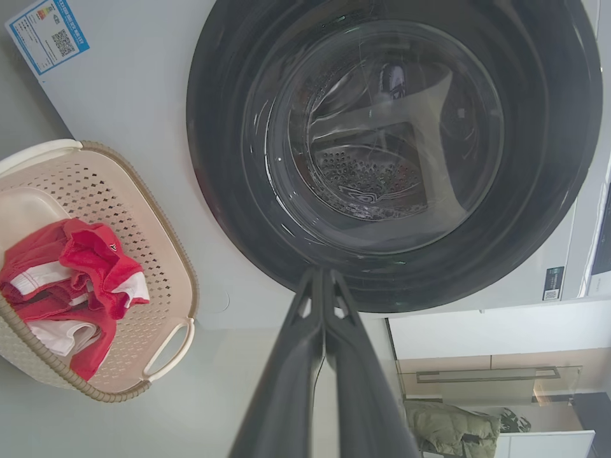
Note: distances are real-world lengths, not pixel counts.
Between the point at (x=259, y=292) and the point at (x=497, y=95), the distance is 17.2 inches.
When the point at (x=497, y=95) and the point at (x=554, y=70) are compared by camera distance, the farther is the point at (x=497, y=95).
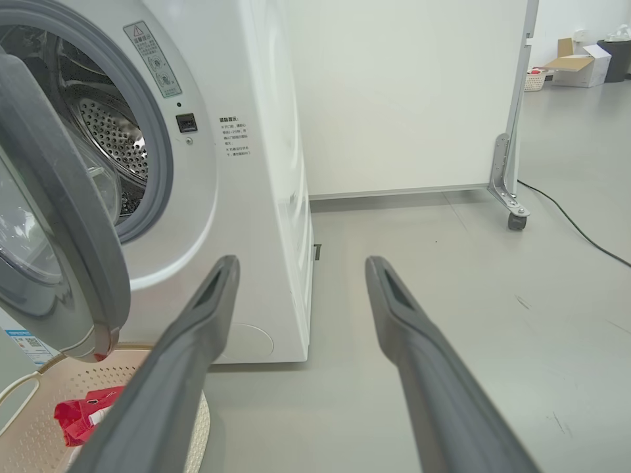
Between the point at (x=350, y=438) and the point at (x=323, y=447), the distance is 1.6 inches.
When the door near (x=60, y=198) and the dark bin near (x=618, y=62) are compared by camera distance, the farther is the dark bin.
